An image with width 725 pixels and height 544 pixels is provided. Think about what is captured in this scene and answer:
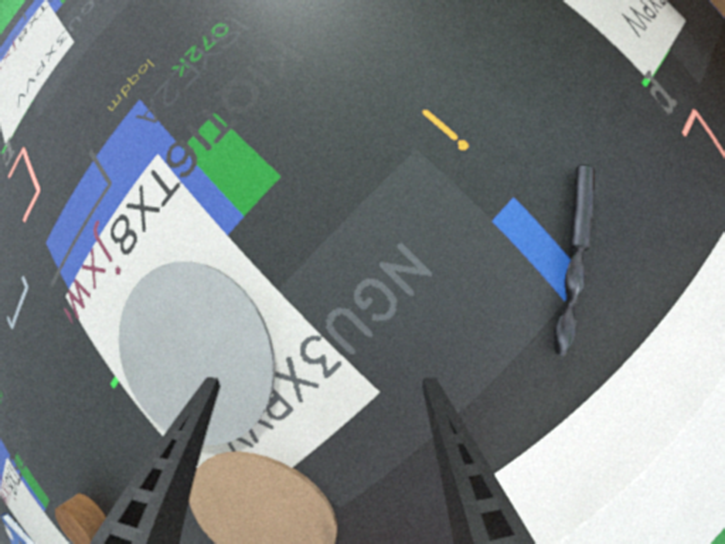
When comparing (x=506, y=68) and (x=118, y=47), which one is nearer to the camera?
(x=506, y=68)

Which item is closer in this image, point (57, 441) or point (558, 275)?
point (558, 275)

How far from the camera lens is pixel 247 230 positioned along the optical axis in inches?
6.43

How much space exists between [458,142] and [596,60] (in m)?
0.117

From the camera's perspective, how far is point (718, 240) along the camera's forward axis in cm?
14.0

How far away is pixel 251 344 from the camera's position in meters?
0.159

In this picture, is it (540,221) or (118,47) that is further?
(118,47)

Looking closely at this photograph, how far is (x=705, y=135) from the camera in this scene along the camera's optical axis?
0.141m

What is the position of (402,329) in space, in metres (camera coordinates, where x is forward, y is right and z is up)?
(0.157, 0.019, -0.026)

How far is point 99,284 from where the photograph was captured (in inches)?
6.76

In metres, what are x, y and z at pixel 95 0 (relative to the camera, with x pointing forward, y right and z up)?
(0.181, -0.251, 0.255)

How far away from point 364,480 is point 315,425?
4.1cm

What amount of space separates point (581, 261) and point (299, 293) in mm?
137

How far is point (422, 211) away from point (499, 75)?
0.292ft

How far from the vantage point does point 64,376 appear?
17.5cm

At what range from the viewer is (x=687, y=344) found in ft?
0.370

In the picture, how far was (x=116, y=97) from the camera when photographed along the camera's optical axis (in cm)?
17.3
